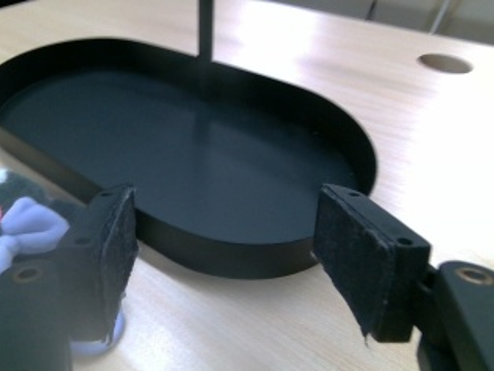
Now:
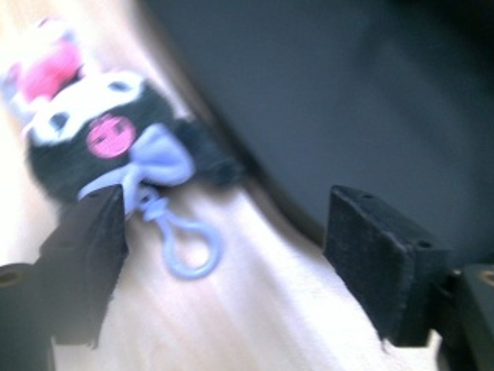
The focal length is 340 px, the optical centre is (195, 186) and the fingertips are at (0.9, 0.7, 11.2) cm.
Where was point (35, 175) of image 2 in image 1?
out of view
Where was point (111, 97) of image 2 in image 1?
out of view
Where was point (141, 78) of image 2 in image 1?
[3, 170]
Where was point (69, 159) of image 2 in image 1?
out of view
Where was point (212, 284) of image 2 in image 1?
[122, 350]
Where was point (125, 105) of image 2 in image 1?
out of view
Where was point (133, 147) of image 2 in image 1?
[2, 220]
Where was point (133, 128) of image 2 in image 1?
out of view
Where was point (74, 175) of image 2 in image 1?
out of view
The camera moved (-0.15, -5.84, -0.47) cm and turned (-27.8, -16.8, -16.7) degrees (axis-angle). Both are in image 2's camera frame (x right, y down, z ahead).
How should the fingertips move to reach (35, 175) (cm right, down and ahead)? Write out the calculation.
Same point in image 1: out of view, so can't triangulate
Depth ≈ 15.4 cm
Right of the camera = (x − centre x) × depth / focal length = (35 − 195) × 15.4 / 340 = -7.2 cm
Down from the camera = (y − centre y) × depth / focal length = (175 − 186) × 15.4 / 340 = -0.5 cm
Offset = (right, down, depth) − fingertips = (-7.2, -0.5, 15.4) − (0.9, 0.7, 11.2) = (-8.1, -1.2, 4.2) cm
Would closing now pinch that exact spot? no
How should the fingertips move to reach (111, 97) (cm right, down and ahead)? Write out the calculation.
Same point in image 1: out of view, so can't triangulate
Depth ≈ 15.5 cm
Right of the camera = (x − centre x) × depth / focal length = (111 − 195) × 15.5 / 340 = -3.8 cm
Down from the camera = (y − centre y) × depth / focal length = (97 − 186) × 15.5 / 340 = -4.1 cm
Offset = (right, down, depth) − fingertips = (-3.8, -4.1, 15.5) − (0.9, 0.7, 11.2) = (-4.7, -4.8, 4.3) cm
Would closing now pinch that exact spot? no
